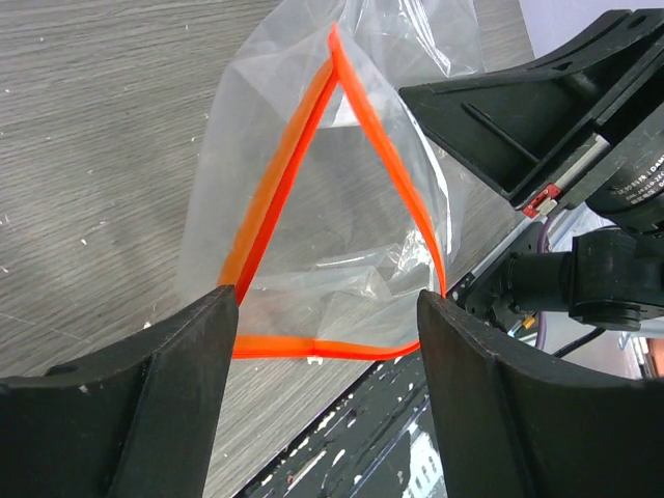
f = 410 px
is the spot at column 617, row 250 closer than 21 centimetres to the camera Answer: no
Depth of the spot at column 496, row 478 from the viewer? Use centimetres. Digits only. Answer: 8.2
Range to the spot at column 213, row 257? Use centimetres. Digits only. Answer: 24.9
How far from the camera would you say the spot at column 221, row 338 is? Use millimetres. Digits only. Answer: 131
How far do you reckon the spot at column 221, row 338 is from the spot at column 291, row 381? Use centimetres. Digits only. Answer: 15.8
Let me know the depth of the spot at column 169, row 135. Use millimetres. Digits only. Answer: 239
